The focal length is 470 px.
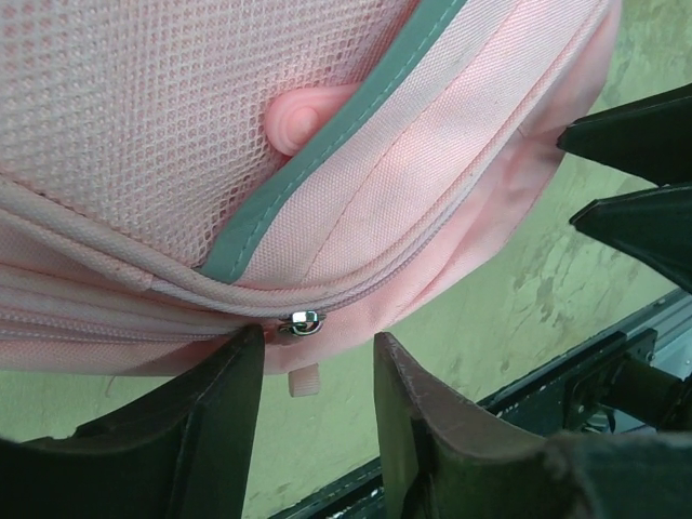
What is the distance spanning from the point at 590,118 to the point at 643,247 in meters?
0.05

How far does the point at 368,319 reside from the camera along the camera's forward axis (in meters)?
0.17

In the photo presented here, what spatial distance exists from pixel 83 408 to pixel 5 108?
172 millimetres

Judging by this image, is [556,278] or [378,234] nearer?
[378,234]

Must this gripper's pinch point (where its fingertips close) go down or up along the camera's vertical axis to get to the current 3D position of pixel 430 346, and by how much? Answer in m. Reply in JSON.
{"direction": "down", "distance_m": 0.038}

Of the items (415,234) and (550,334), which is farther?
(550,334)

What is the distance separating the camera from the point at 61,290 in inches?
3.97

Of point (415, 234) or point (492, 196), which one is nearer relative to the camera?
point (415, 234)

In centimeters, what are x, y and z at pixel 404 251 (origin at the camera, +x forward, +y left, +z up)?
(14.3, -1.8, 0.2)

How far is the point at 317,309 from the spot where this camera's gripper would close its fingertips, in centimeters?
2.0

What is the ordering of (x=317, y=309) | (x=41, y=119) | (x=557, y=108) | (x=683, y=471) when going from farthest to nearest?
(x=557, y=108)
(x=317, y=309)
(x=41, y=119)
(x=683, y=471)

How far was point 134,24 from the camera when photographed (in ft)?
0.25

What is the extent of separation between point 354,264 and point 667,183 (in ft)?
0.49

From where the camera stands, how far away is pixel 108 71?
75mm

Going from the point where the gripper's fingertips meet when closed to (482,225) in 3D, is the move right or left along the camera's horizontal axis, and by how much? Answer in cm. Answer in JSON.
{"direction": "right", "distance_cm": 6.7}

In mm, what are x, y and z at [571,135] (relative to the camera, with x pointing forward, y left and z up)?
(182, -88, 48)

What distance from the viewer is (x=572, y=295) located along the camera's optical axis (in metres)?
0.45

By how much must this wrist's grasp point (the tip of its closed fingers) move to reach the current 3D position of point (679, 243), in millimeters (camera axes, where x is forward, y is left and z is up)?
(10, -122, 30)

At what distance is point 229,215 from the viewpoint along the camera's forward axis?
4.08 inches

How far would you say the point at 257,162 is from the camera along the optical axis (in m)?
0.10

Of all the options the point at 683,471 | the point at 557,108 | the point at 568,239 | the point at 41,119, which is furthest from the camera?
the point at 568,239

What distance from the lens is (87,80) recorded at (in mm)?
74

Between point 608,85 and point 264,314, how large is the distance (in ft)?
1.25

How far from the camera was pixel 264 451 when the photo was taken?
27.4cm

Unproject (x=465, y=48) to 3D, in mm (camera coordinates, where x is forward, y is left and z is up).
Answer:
(111, -28, 50)

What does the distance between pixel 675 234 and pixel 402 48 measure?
119 millimetres

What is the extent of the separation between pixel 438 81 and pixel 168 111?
64mm
